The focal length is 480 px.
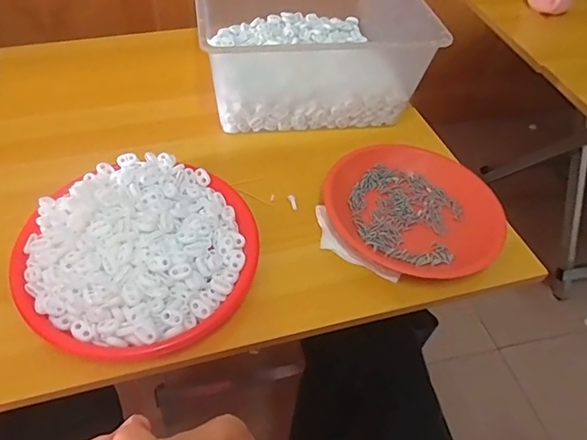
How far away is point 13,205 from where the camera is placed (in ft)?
1.732

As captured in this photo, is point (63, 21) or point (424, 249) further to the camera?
point (63, 21)

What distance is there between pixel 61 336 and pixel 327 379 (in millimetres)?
288

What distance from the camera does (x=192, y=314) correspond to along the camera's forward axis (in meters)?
0.447

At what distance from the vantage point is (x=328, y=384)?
1.813 ft

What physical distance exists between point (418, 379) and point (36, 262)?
41.8 centimetres

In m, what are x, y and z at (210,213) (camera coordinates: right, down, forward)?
(-0.091, -0.008, 0.508)

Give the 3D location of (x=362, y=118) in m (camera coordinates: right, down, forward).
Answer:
(0.090, -0.140, 0.654)

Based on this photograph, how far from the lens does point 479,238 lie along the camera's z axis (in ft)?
1.804

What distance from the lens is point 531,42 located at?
3.135ft

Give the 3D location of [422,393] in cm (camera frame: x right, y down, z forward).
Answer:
(13.5, 18.4, 54.5)

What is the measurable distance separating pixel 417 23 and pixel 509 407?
69.4cm

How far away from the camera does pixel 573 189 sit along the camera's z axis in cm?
102.2

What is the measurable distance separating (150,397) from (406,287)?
1.699ft

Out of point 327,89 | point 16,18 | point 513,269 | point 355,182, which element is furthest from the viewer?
point 16,18

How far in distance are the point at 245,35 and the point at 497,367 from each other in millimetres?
748

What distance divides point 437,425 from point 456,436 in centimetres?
52.2

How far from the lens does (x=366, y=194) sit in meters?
0.584

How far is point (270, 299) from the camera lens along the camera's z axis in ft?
1.669

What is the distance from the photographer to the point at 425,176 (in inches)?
24.06

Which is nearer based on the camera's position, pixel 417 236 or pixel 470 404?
pixel 417 236

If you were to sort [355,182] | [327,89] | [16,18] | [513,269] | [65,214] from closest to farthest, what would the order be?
[65,214], [513,269], [355,182], [327,89], [16,18]

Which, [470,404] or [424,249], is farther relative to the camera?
[470,404]
